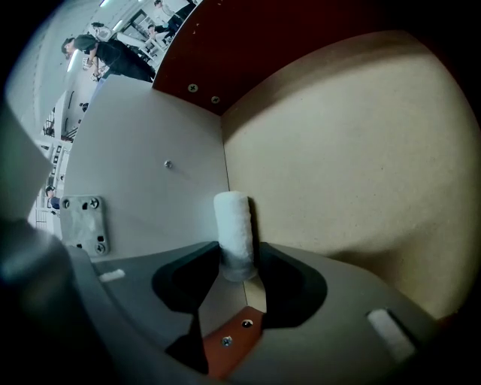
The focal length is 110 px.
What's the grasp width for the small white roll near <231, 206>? 3.0cm
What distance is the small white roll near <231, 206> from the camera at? 9.7cm
